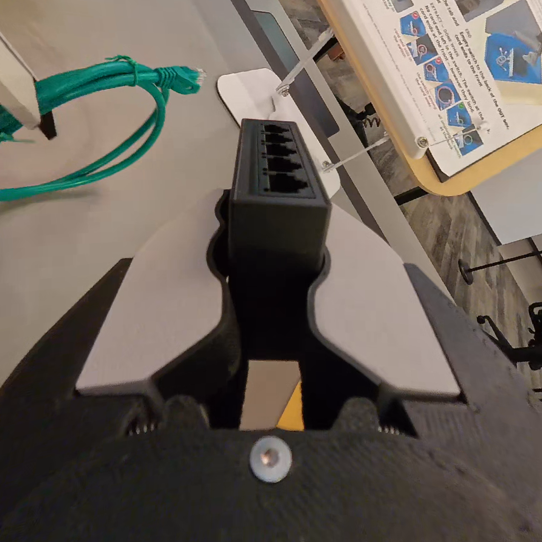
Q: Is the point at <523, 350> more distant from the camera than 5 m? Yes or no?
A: no
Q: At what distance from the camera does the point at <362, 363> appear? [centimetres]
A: 7.0 cm
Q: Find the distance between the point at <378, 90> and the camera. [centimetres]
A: 34.9 cm
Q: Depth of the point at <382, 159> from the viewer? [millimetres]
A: 2676 mm
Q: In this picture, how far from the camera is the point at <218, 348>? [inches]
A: 2.9 in
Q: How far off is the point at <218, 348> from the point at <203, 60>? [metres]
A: 0.453 m
